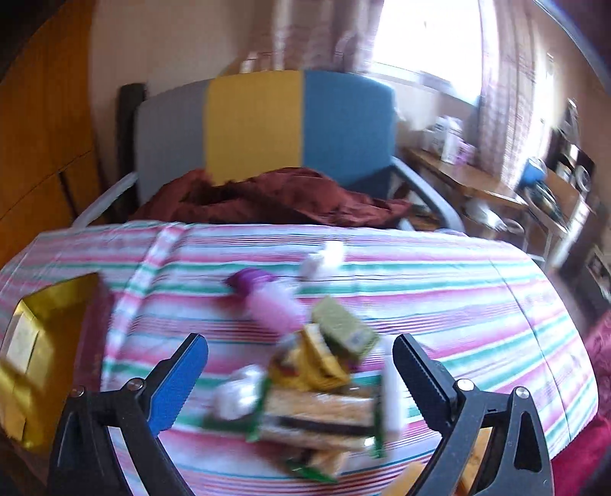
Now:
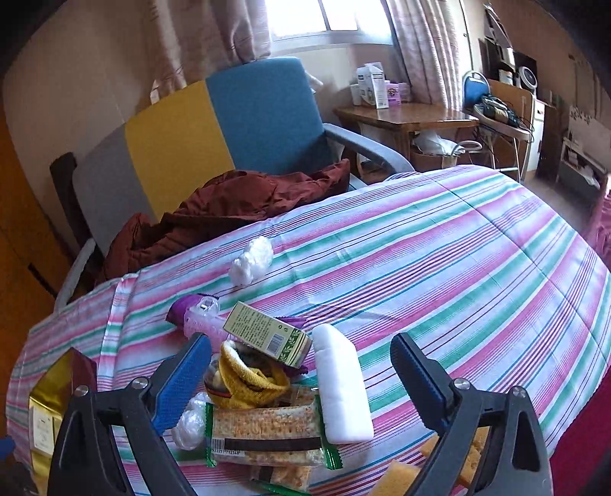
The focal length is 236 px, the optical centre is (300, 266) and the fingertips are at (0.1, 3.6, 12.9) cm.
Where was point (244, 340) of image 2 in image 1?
[330, 329]
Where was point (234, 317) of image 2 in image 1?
[326, 306]
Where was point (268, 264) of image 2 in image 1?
[337, 268]
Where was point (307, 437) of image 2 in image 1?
[364, 425]
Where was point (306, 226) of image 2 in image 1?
[374, 247]
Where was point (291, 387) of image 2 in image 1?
[346, 381]
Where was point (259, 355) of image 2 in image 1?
[333, 345]
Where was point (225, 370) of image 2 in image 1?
[303, 350]
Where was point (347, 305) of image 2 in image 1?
[397, 326]
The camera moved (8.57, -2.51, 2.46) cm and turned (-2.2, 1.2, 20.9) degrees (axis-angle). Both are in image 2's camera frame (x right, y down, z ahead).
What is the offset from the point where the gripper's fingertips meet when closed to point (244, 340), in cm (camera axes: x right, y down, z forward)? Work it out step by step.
Same point in image 1: (330, 329)
Lens distortion: small
With the camera's turn undone = (330, 329) rotated by (2.2, -1.2, -20.9) degrees = (343, 306)
Disparity in x = 343 - 244 = 99 px
Pixels from centre = 343 - 300 = 43 px
Depth = (focal length * move right - pixels from centre * move ahead) / disparity = (236 * 8.57 - 43 * 2.46) / 99 = (2022.52 - 105.78) / 99 = 1916.74 / 99 = 19.4 cm
Right of the camera ≈ -4.8 cm
Down from the camera ≈ 6.4 cm
Offset = (right, down, depth) - fingertips = (-4.8, 6.4, 19.4) - (0.1, 3.6, 12.9) = (-4.9, 2.8, 6.5) cm
Would the fingertips close on that exact spot? no
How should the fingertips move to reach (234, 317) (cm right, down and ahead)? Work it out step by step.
Same point in image 1: (326, 306)
Lens distortion: small
With the camera's turn undone = (326, 306) rotated by (2.2, -1.2, -20.9) degrees = (332, 286)
Disparity in x = 332 - 234 = 98 px
Pixels from centre = 332 - 300 = 32 px
Depth = (focal length * move right - pixels from centre * move ahead) / disparity = (236 * 8.57 - 32 * 2.46) / 98 = (2022.52 - 78.72) / 98 = 1943.8 / 98 = 19.8 cm
Right of the camera ≈ -5.7 cm
Down from the camera ≈ 4.5 cm
Offset = (right, down, depth) - fingertips = (-5.7, 4.5, 19.8) - (0.1, 3.6, 12.9) = (-5.8, 0.9, 6.9) cm
Would the fingertips close on that exact spot? no
